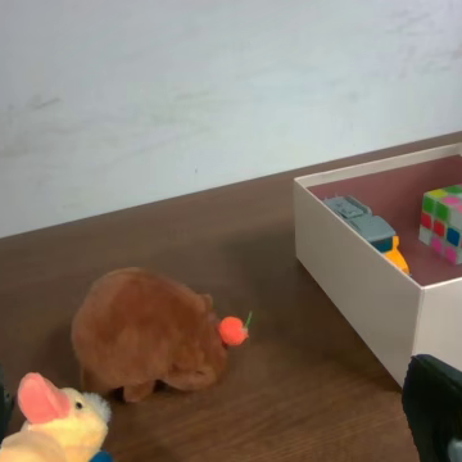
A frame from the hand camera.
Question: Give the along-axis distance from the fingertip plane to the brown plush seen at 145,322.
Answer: 15.6 centimeters

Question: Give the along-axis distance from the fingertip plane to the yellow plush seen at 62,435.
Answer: 9.3 centimeters

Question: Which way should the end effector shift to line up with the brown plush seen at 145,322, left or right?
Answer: left

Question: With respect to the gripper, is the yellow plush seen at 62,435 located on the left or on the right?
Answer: left

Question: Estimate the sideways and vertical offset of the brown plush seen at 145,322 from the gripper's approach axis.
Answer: left by 4.4 centimeters; down by 10.8 centimeters

